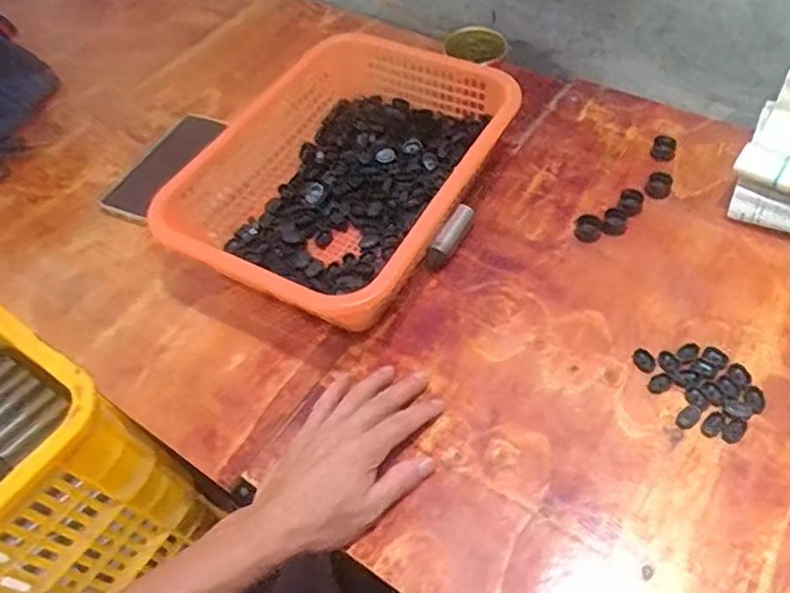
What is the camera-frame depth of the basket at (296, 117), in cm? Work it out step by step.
Opposite edges: (406, 44), (246, 286)
Actual size parallel to the image plane ≈ 30.2 cm
Size in the image = √((406 − 246)² + (286 − 44)²) = 290 px
Focal length ≈ 620 px
Depth = focal length × actual size ÷ size in the image = 620 × 30.2 ÷ 290 = 64.6 cm
